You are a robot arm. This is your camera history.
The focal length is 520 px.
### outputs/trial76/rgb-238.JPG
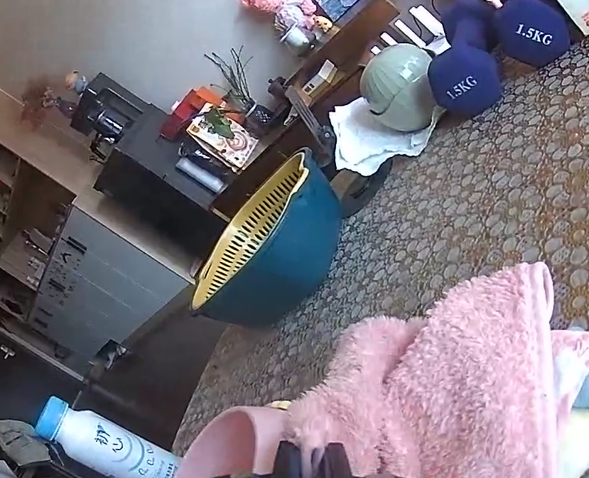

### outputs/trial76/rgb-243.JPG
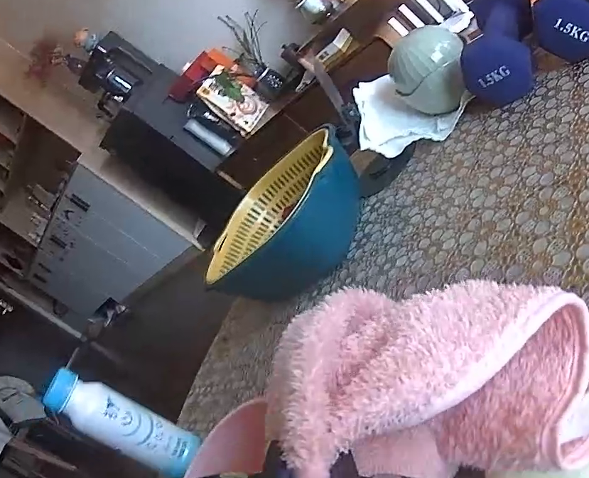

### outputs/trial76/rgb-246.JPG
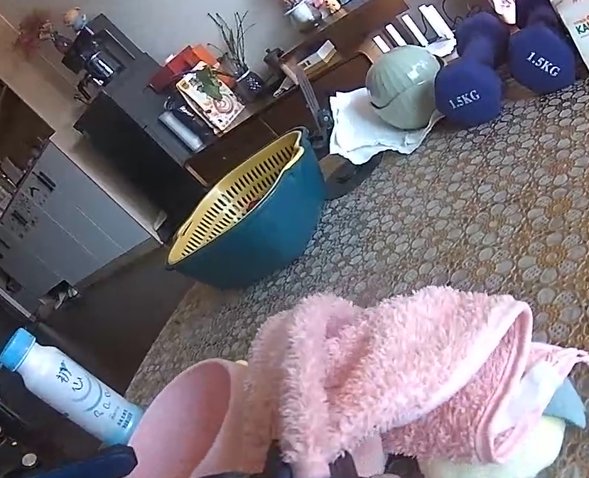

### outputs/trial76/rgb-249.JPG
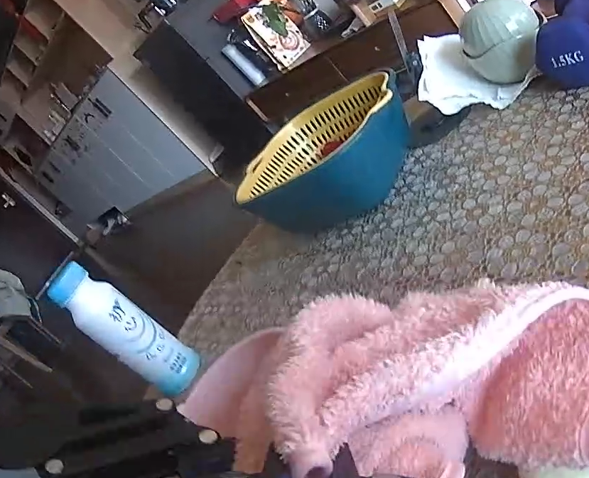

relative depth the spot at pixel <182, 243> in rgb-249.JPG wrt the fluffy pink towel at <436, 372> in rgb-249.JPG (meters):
2.62
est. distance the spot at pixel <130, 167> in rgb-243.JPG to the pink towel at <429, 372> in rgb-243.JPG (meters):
2.90
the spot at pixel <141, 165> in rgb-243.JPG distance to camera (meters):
2.74
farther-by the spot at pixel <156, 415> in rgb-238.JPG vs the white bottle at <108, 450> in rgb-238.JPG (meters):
2.14
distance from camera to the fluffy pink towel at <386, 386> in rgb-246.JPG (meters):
0.13
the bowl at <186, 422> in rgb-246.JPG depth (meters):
0.25
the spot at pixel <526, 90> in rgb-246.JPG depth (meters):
0.43
